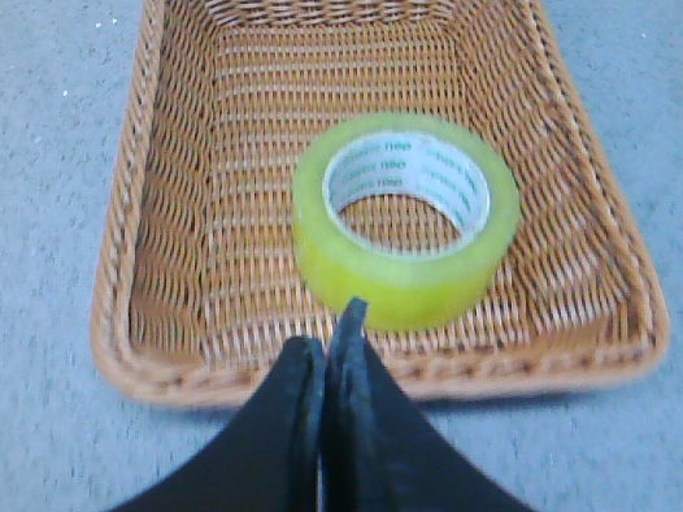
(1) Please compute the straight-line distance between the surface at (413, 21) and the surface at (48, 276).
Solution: The distance is about 305 mm.
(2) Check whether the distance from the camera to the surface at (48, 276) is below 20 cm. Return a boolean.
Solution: false
